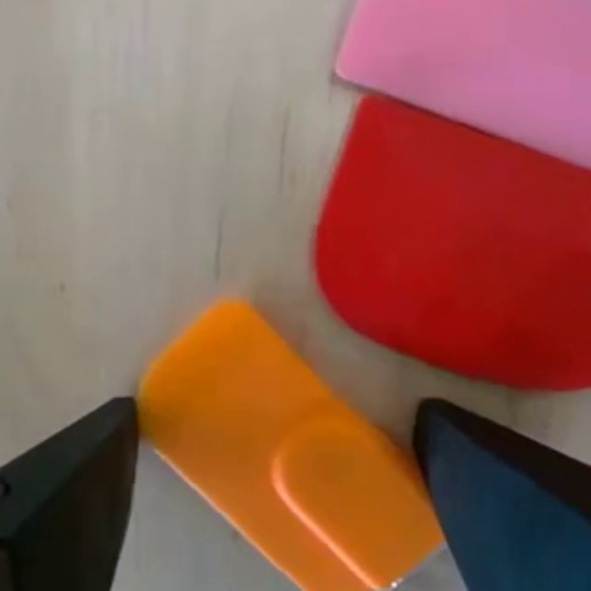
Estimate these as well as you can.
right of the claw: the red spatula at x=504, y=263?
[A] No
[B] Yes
B

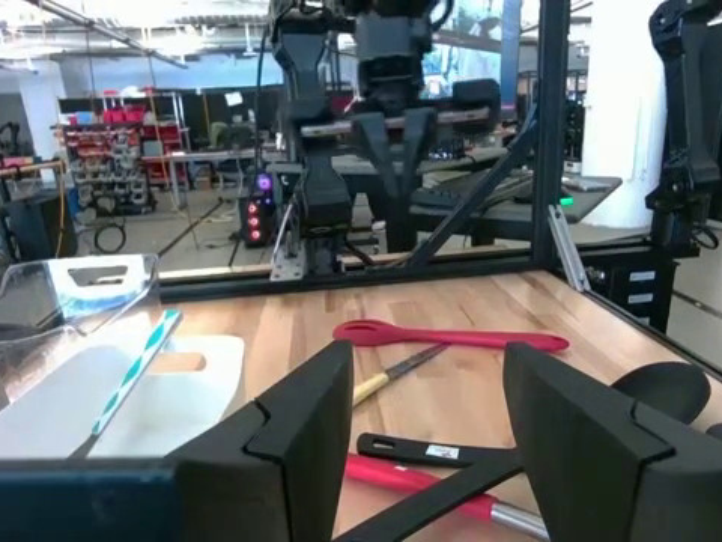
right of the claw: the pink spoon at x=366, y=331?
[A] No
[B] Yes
A

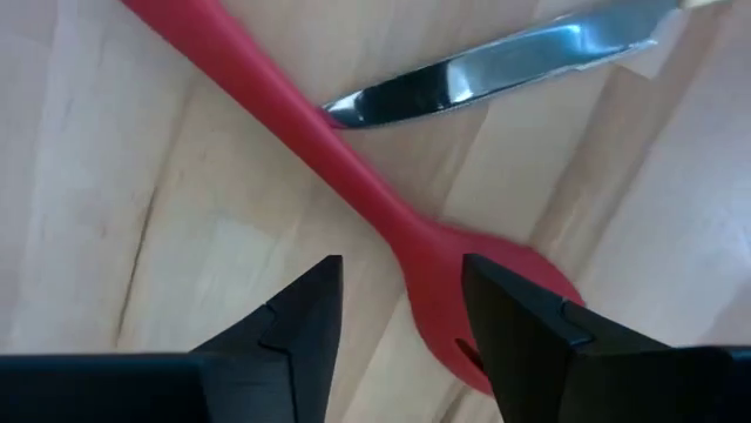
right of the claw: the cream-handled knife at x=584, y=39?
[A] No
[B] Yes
B

